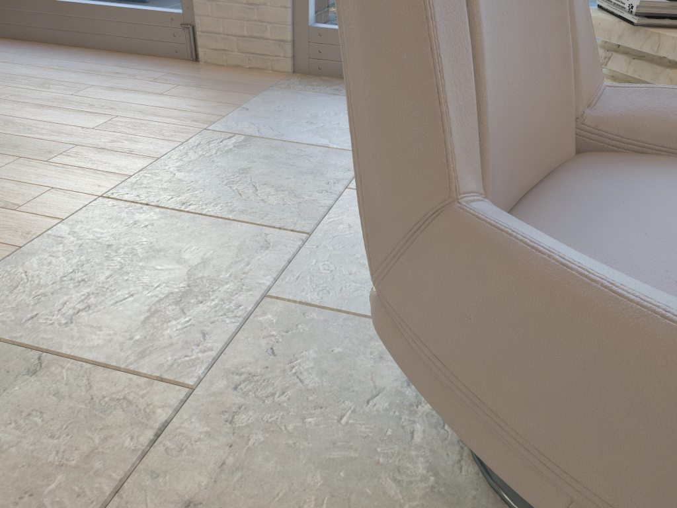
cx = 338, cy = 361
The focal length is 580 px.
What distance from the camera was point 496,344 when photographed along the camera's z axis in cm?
61

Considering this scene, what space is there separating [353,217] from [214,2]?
195 centimetres

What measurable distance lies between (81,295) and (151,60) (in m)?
2.36

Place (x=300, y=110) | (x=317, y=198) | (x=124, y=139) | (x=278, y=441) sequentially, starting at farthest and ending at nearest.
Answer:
(x=300, y=110) > (x=124, y=139) > (x=317, y=198) > (x=278, y=441)

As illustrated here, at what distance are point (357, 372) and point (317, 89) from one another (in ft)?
7.02

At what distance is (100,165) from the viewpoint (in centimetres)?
200

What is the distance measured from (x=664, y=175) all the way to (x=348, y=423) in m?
0.69

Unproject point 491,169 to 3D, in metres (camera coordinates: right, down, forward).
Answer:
(0.20, -0.25, 0.76)

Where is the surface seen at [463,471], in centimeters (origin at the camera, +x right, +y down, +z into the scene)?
(22, 19, 100)

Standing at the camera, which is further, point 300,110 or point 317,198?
point 300,110

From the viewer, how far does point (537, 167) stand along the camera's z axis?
0.97 metres

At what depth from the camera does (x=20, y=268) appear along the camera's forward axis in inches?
57.6

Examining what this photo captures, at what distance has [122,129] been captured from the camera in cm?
229

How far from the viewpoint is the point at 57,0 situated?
3.21 meters

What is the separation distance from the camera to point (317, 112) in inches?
100

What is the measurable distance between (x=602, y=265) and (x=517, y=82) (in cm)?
39

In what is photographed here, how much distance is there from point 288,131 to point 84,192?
0.89 m

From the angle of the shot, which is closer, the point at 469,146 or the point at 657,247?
the point at 469,146

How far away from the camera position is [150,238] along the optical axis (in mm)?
1611

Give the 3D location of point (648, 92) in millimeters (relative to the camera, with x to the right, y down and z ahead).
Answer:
(564, -490, 1049)

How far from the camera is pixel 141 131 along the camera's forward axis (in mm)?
2276

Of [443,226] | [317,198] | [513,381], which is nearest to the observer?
[513,381]

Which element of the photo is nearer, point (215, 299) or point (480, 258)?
point (480, 258)
